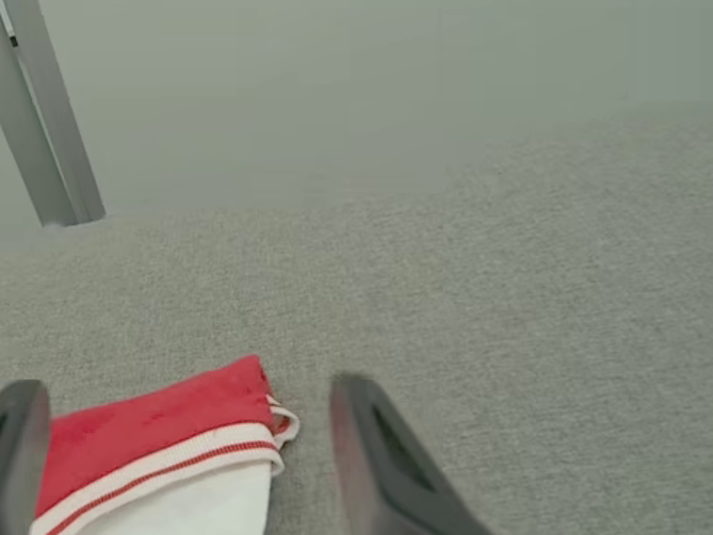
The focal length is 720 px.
### how far is point (562,493) from point (561,319) in real life
[1] 0.084m [2] 0.174m
[1] 0.084m

### Give me the difference in range between point (561,319) and point (562,493), the first being farther.
[1] 0.097m [2] 0.069m
[2] 0.069m

### Estimate the true distance between point (192,272) and point (368,310).
[1] 0.146m [2] 0.060m [3] 0.039m [4] 0.094m
[4] 0.094m

### Estimate the distance that separates point (506,228) and point (462,282).
[1] 0.193m [2] 0.049m [3] 0.122m [4] 0.077m
[2] 0.049m

### At what distance from the camera does point (292,135) appear?
[1] 0.713m [2] 1.136m [3] 0.281m [4] 0.448m
[1] 0.713m

### Which has the lower depth value, point (506,228) or point (368,310)?
[1] point (506,228) [2] point (368,310)
[2] point (368,310)

### Point (192,272) — depth?
[1] 0.175m [2] 0.089m [3] 0.345m
[3] 0.345m

